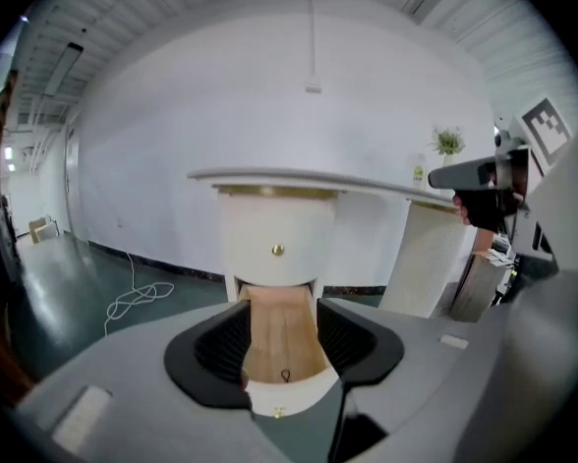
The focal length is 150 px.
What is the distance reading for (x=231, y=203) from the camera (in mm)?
336

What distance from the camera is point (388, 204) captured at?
2.755 ft

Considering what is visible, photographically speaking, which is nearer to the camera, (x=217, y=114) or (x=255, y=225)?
(x=255, y=225)

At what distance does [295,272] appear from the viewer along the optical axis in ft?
1.26

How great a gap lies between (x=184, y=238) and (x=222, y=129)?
2.696 ft

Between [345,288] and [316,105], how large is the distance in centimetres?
121.0

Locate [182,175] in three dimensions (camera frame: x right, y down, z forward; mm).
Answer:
(-726, -385, 842)

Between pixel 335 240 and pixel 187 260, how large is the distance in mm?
1144

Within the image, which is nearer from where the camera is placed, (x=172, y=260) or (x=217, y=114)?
(x=217, y=114)

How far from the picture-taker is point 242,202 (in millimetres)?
324

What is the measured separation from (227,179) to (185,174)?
34.86 inches

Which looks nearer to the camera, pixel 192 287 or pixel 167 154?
pixel 167 154

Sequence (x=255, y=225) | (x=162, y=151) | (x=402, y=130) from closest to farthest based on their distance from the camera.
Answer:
(x=255, y=225) → (x=402, y=130) → (x=162, y=151)

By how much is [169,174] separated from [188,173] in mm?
177

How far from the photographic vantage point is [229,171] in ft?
0.76

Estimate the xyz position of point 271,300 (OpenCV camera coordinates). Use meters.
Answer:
(-0.059, 0.243, 0.492)

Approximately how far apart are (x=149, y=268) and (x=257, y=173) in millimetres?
1570

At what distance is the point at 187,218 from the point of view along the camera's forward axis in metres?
0.94

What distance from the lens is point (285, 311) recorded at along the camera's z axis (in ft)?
1.62

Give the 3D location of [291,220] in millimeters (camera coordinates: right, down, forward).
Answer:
(6, -25, 336)

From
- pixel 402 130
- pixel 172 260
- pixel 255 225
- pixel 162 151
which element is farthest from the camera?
pixel 172 260

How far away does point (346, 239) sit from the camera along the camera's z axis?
0.92 m

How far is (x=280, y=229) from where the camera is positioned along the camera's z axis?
33.5 cm
